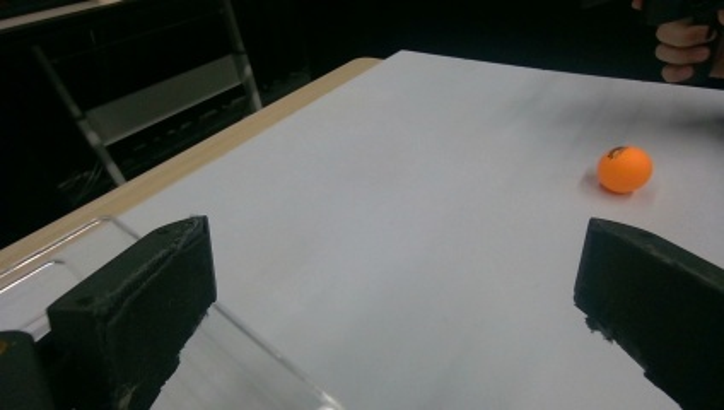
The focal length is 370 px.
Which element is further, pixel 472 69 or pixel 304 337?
pixel 472 69

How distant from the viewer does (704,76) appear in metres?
0.332

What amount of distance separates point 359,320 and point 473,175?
0.646 ft

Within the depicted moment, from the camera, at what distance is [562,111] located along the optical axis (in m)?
0.451

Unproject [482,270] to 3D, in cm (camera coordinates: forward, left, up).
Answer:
(28.3, -9.2, -5.0)

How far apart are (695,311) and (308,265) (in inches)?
10.46

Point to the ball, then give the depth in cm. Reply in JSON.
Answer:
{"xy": [624, 169], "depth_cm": 30.9}

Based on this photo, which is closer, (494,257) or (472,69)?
(494,257)

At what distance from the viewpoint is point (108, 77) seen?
1.501m

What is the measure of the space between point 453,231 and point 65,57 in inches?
66.35

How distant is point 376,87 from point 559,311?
41.5 cm

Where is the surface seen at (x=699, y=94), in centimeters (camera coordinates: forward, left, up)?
(44.4, -40.6, 13.3)

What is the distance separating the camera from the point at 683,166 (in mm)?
350

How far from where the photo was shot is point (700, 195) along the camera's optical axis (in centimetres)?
31.9

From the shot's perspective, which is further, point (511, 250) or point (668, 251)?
point (511, 250)

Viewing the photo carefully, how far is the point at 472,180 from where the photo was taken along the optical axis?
14.56 inches

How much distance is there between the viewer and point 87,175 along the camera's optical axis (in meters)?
1.539

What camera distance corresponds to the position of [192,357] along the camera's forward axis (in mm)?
250
